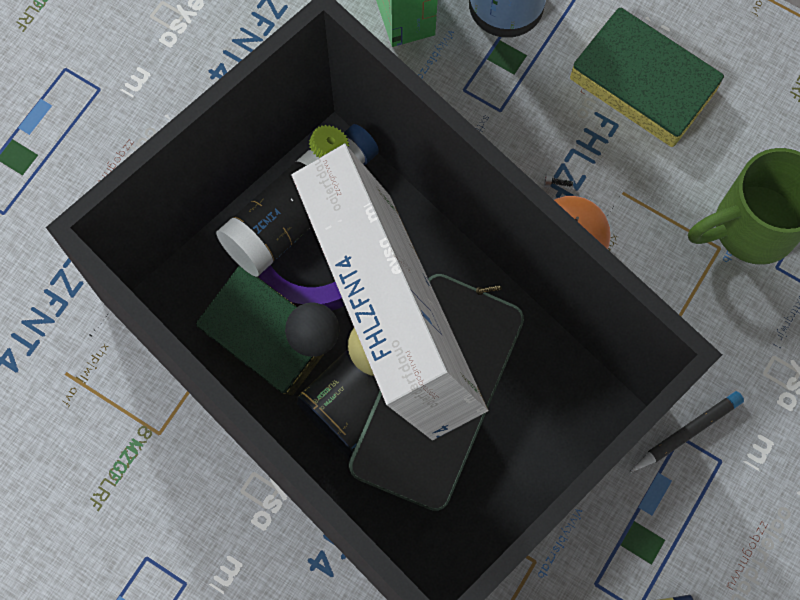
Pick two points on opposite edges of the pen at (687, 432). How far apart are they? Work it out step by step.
True span ≈ 10.8 cm
Opposite edges: (629, 472), (741, 395)
Span in the image = √((741 − 629)² + (472 − 395)²) = 136 px
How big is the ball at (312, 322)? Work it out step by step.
True span ≈ 3.8 cm
Opposite edges: (312, 303), (312, 356)
Span in the image = 356 − 303 = 53 px
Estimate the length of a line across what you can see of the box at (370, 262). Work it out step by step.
True span ≈ 19.9 cm
Opposite edges: (322, 157), (448, 431)
Span in the image = √((448 − 322)² + (431 − 157)²) = 302 px
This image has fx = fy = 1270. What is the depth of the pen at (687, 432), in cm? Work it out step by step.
Distance from the camera = focal length × true span ÷ span in the image = 1270 × 10.8 ÷ 136 = 100.9 cm
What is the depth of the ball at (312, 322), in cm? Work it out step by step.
Distance from the camera = focal length × true span ÷ span in the image = 1270 × 3.8 ÷ 53 = 91.1 cm
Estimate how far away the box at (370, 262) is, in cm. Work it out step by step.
Distance from the camera = focal length × true span ÷ span in the image = 1270 × 19.9 ÷ 302 = 83.7 cm
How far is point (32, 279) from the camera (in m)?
1.025
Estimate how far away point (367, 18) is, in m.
1.096
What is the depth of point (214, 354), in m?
1.004
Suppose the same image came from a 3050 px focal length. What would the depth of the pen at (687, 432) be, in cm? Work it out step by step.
Distance from the camera = focal length × true span ÷ span in the image = 3050 × 10.8 ÷ 136 = 242.2 cm
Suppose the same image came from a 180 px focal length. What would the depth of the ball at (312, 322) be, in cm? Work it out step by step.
Distance from the camera = focal length × true span ÷ span in the image = 180 × 3.8 ÷ 53 = 12.9 cm
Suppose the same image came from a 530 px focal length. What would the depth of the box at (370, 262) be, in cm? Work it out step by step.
Distance from the camera = focal length × true span ÷ span in the image = 530 × 19.9 ÷ 302 = 34.9 cm
